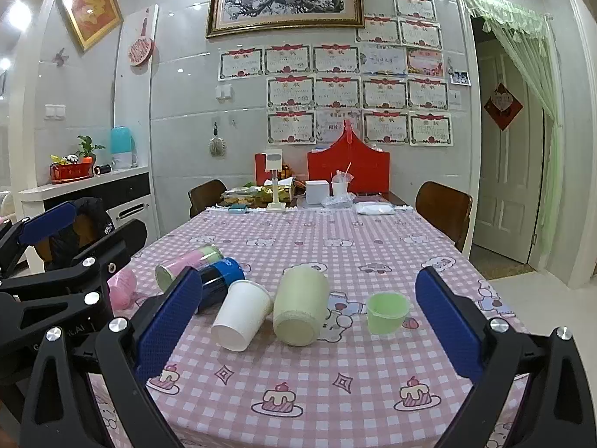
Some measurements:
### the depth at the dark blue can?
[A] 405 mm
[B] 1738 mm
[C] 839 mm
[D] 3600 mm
[A]

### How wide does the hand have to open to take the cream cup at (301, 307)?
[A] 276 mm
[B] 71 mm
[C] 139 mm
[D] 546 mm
[B]

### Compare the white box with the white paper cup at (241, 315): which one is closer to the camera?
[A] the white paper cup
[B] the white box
[A]

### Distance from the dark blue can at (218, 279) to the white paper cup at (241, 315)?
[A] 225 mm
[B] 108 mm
[B]

